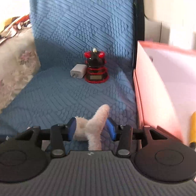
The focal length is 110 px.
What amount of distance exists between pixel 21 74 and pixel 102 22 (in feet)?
1.05

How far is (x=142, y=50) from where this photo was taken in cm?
20.6

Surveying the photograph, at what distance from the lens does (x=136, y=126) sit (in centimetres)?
20.8

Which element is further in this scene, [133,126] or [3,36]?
[3,36]

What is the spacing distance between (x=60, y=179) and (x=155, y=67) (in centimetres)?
32.8

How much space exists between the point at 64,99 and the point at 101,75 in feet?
0.42

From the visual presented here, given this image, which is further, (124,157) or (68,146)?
(68,146)

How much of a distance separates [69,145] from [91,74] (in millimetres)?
213

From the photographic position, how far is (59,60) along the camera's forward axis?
381 mm

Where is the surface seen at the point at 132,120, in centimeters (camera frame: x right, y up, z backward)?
(7.1, -4.7, -22.0)

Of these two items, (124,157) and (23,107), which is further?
(23,107)

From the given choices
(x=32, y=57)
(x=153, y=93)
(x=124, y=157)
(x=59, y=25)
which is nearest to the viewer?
(x=124, y=157)

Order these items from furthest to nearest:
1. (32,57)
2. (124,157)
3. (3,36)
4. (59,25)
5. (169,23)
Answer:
(3,36)
(32,57)
(59,25)
(169,23)
(124,157)

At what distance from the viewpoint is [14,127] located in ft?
0.69

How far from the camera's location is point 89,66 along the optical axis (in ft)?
1.04

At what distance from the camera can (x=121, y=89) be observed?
0.30 meters

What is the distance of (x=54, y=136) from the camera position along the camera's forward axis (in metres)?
0.07

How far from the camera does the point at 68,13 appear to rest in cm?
26.5

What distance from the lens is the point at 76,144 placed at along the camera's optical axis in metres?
0.19

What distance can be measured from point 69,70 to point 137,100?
0.861ft

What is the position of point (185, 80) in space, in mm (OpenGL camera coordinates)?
(294, 54, -283)

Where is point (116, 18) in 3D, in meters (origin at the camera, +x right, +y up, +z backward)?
(0.056, 0.221, -0.251)

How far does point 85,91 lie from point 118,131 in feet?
0.71
